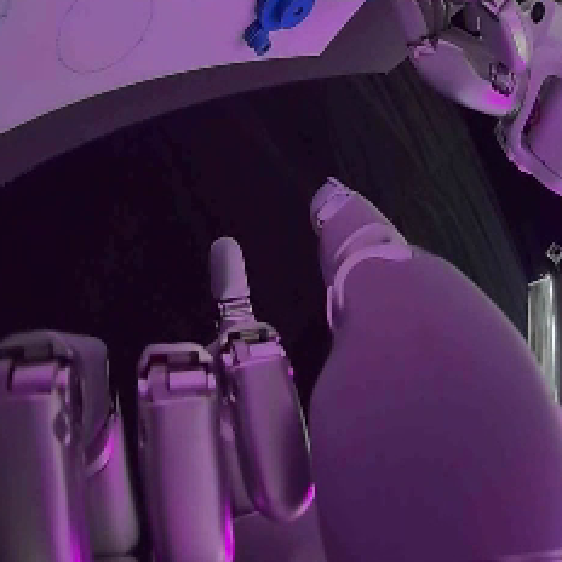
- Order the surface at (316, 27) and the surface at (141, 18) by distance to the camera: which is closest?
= surface at (141, 18)
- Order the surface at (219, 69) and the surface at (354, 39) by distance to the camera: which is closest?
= surface at (219, 69)
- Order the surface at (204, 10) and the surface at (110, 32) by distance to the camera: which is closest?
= surface at (110, 32)
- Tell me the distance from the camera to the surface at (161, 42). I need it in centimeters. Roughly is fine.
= 21
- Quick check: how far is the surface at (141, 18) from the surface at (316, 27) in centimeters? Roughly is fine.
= 22
